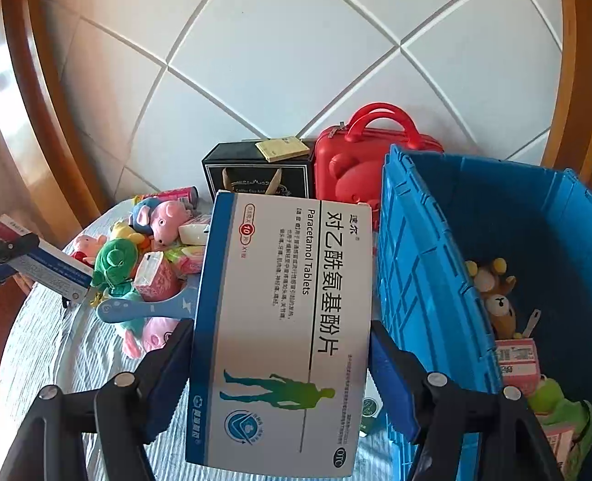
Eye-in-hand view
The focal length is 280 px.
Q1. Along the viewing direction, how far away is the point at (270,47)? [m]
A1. Around 0.564m

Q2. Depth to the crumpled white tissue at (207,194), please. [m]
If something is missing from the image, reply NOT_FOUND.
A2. NOT_FOUND

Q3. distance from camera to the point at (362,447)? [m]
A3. Around 0.341m

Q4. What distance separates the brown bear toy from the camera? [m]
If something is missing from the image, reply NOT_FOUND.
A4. Around 0.389m

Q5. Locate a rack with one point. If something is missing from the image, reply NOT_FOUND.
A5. NOT_FOUND

